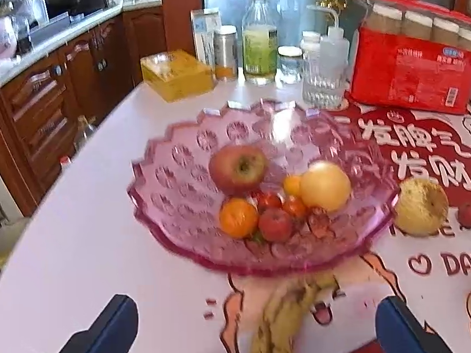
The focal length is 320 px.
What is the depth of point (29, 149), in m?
1.11
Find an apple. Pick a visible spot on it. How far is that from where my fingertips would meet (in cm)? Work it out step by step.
Where the fingertips would meet: at (252, 296), depth: about 13.1 cm
Apple: at (235, 168), depth: about 34.3 cm
Forward = object depth - fingertip depth = 34.3 - 13.1 = 21.2 cm
Right of the fingertips: about -1.8 cm
Down from the fingertips: about -8.2 cm
Distance = sqrt(forward^2 + right^2 + down^2) = sqrt(21.2^2 + (-1.8)^2 + (-8.2)^2) = 22.8 cm
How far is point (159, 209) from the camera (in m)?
0.30
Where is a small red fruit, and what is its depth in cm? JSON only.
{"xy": [468, 215], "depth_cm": 33.5}
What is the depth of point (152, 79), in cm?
60.5
